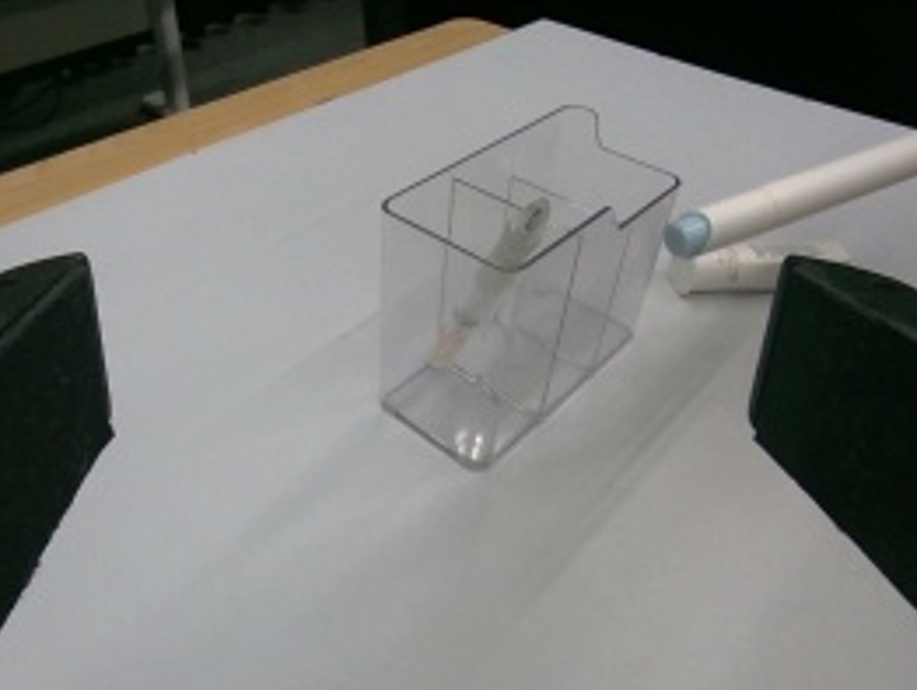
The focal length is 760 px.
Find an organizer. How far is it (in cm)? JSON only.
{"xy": [481, 316], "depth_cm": 26.4}
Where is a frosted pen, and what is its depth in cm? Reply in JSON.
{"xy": [862, 173], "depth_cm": 20.9}
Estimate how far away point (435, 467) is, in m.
0.315
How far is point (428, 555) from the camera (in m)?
0.283
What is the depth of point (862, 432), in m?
0.083
